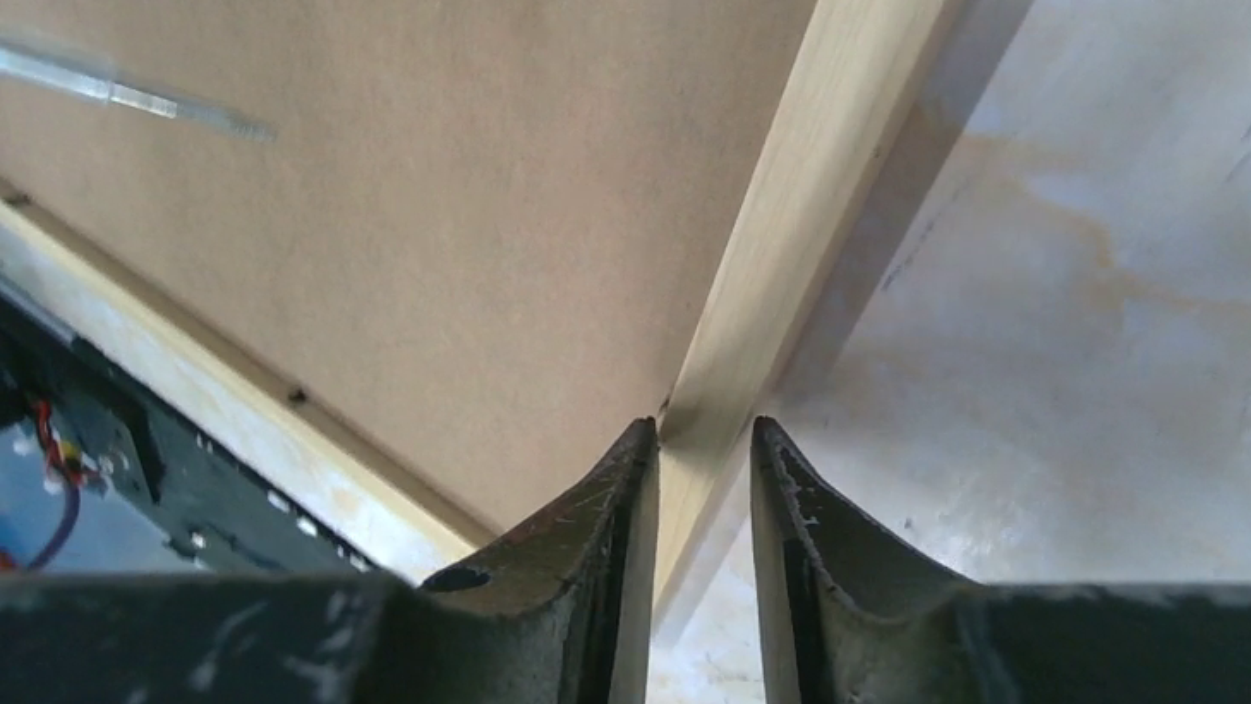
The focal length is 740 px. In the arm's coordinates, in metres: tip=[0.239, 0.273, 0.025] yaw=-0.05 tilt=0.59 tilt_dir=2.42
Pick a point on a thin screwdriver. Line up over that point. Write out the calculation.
Thin screwdriver: pixel (86, 78)
Where the gripper would land: (706, 430)
Offset right in the image ≈ -0.200 m
Offset up in the image ≈ 0.049 m
Image right, in the arm's axes = (cos(yaw), sin(yaw)) = (cos(-0.05), sin(-0.05)) = (0.999, -0.050)
Image up, in the arm's axes = (-sin(yaw), cos(yaw)) = (0.050, 0.999)
Move = offset right · image right + offset up · image up = -0.200 · (0.999, -0.050) + 0.049 · (0.050, 0.999) = (-0.197, 0.059) m
New position = tip + move = (0.239, 0.273) + (-0.197, 0.059) = (0.042, 0.332) m
Length of the move = √((-0.197)² + 0.059²) = 0.206 m
Lined up before the move (within 0.02 m)? 0.206 ≥ 0.02, so no
